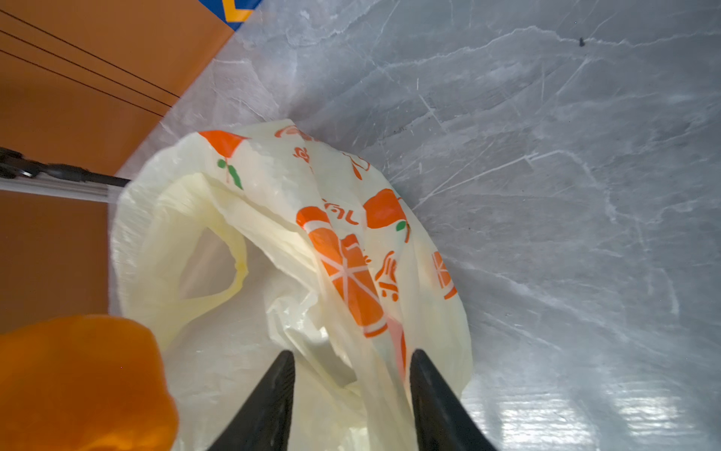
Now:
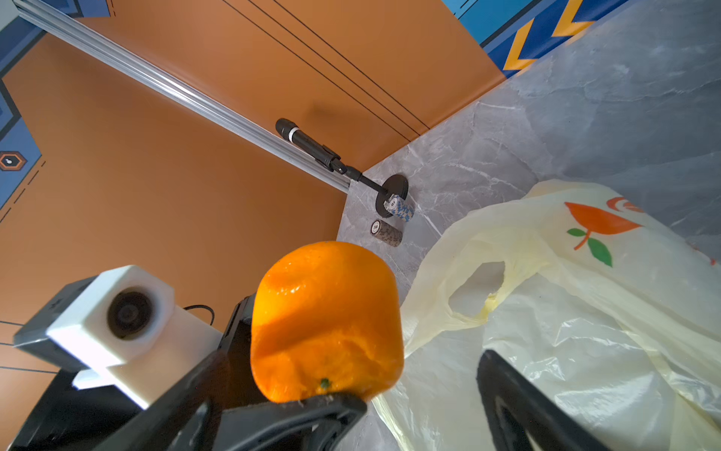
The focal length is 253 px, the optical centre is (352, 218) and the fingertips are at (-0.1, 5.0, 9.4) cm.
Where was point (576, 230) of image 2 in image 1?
[220, 161]
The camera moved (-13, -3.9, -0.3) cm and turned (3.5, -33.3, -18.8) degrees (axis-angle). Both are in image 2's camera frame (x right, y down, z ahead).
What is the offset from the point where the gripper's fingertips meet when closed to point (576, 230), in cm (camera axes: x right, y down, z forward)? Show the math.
Match in image 1: (220, 161)
Lens distortion: small
Corrected for the turn = (220, 161) rotated by (-3.5, 33.3, 18.8) degrees = (396, 169)
Shift in x = 396 - 576 = -180 px
Pixels from centre = 396 - 352 = 44 px
Depth = (focal length × move right - pixels from centre × move ahead) / shift = (253 × (-13) - 44 × (-0.3)) / (-180) = (-3289 - (-13.2)) / (-180) = -3275.8 / (-180) = 18.2 cm
Right of the camera = (x - centre x) × depth / focal length = (576 - 352) × 18.2 / 253 = 16.1 cm
Down from the camera = (y - centre y) × depth / focal length = (230 - 218) × 18.2 / 253 = 0.9 cm
From the fingertips = (right, down, depth) - fingertips = (16.1, 0.9, 18.2) - (-0.1, 5.0, 9.4) = (16.2, -4.1, 8.8) cm
Would closing now pinch that exact spot? no
